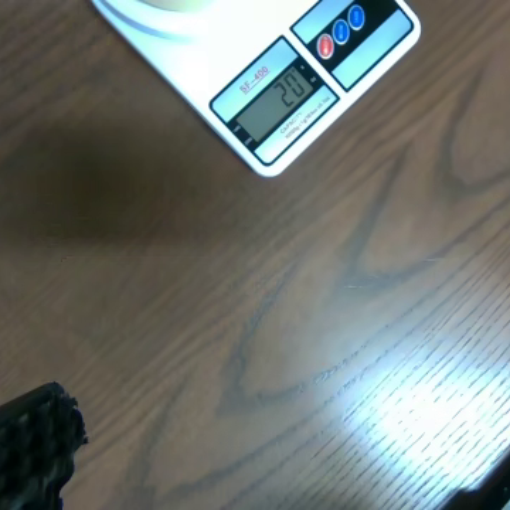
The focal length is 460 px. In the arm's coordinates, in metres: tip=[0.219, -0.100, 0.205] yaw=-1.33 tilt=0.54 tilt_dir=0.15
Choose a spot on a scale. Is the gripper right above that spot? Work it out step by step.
Scale: pixel (272, 63)
Where the gripper would land: (282, 331)
Gap right in the image ≈ -0.009 m
Gap up in the image ≈ 0.173 m
Image right, in the arm's axes = (cos(yaw), sin(yaw)) = (cos(-1.33), sin(-1.33)) = (0.238, -0.971)
Image up, in the arm's axes = (-sin(yaw), cos(yaw)) = (0.971, 0.238)
Move = gap right · image right + gap up · image up = -0.009 · (0.238, -0.971) + 0.173 · (0.971, 0.238) = (0.166, 0.050) m
New position = tip + move = (0.219, -0.100) + (0.166, 0.050) = (0.385, -0.050) m
Length of the move = √(0.166² + 0.050²) = 0.173 m
Lined up (within 0.02 m)? 0.173 ≥ 0.02, so no
